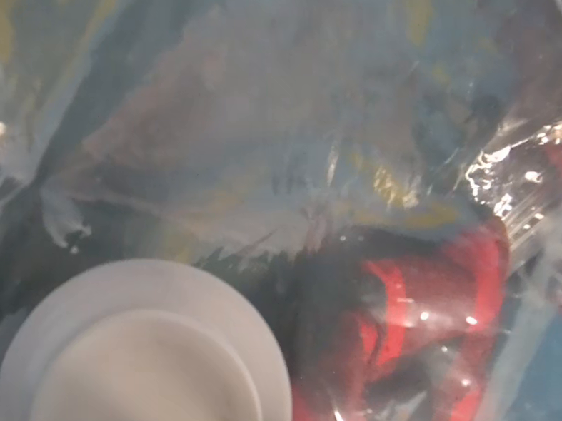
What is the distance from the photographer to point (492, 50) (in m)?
0.151

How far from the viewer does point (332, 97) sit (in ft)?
0.381

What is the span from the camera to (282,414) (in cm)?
9.8

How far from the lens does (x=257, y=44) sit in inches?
3.79

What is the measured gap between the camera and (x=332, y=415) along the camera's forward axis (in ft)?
0.423

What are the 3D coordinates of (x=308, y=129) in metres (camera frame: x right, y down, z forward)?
(0.005, -0.017, 0.114)

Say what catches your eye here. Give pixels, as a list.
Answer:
- round white valve (141, 415)

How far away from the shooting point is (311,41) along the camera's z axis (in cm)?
10.8

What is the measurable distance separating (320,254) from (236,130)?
4.3 centimetres

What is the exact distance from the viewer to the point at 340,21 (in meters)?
0.113

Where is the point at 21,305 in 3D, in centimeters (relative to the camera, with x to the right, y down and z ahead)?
(-4.8, 1.7, 8.0)

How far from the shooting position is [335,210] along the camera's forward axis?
128mm
